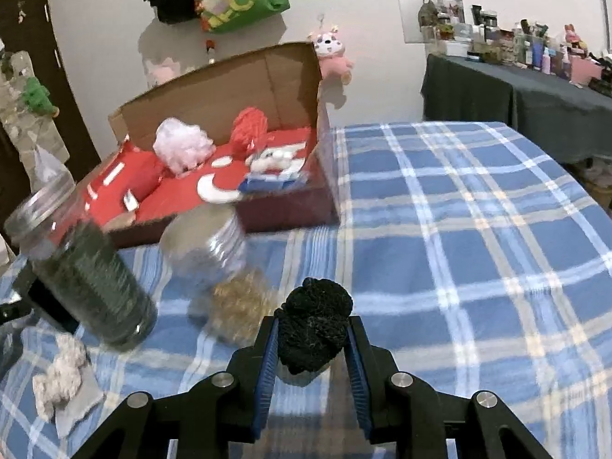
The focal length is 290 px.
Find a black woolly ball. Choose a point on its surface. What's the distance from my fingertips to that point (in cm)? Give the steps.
Where the fingertips would meet: pixel (311, 331), depth ≈ 12.9 cm
Black woolly ball: pixel (315, 326), depth ≈ 10.9 cm
Ahead = object depth - fingertip depth = 10.9 - 12.9 = -2.0 cm
Right of the fingertips ≈ 0.1 cm
Down from the fingertips ≈ -0.8 cm
Straight-line distance = sqrt(ahead^2 + right^2 + down^2) = sqrt((-2.0)^2 + 0.1^2 + (-0.8)^2) = 2.2 cm
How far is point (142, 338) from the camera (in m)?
0.18
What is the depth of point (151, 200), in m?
0.34
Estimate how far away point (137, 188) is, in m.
0.34
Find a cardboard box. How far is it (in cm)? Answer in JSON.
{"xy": [293, 77], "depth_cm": 36.3}
